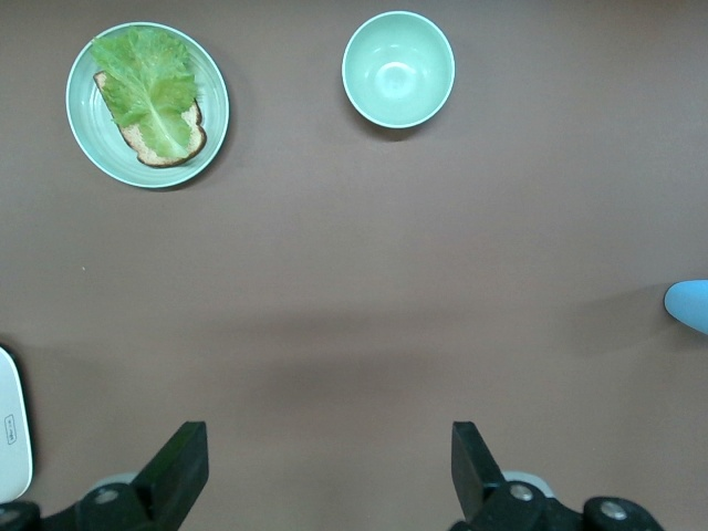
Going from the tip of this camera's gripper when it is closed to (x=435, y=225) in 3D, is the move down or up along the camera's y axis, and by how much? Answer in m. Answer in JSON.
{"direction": "up", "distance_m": 0.124}

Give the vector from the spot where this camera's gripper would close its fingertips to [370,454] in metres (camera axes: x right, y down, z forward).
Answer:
(0.029, 0.207, 0.462)

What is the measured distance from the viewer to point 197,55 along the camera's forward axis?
1.751 ft

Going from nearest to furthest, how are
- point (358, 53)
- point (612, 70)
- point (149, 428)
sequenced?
point (358, 53) → point (612, 70) → point (149, 428)

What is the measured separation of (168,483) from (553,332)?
59.6cm

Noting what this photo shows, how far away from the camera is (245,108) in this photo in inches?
21.95

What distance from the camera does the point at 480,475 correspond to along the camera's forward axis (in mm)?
115

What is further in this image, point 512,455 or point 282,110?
point 512,455

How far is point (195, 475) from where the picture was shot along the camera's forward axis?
14.0cm

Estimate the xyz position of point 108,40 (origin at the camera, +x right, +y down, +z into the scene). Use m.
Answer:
(-0.300, -0.278, 0.514)

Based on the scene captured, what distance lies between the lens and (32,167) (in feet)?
1.829

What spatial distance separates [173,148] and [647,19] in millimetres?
634

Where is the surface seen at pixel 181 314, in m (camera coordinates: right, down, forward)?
(-0.242, 0.061, 0.590)

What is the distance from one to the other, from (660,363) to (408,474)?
406mm

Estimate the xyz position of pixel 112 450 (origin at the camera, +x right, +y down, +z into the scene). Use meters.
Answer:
(-0.353, 0.260, 0.612)

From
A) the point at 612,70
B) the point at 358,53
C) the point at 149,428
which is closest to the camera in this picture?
the point at 358,53

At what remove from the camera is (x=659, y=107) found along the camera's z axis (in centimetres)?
57.7

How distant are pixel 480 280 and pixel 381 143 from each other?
0.763ft

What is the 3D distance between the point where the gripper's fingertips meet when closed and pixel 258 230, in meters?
0.448

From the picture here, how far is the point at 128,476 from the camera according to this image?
0.609 metres

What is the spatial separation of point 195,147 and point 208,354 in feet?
0.917

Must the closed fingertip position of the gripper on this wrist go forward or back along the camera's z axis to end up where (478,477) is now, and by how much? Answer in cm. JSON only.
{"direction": "back", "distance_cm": 4.9}

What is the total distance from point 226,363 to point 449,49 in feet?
1.641

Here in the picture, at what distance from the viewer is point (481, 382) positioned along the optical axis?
2.029ft

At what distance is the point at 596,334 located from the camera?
616mm

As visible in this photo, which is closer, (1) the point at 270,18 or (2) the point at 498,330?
(1) the point at 270,18

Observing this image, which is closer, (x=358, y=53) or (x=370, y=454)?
(x=358, y=53)
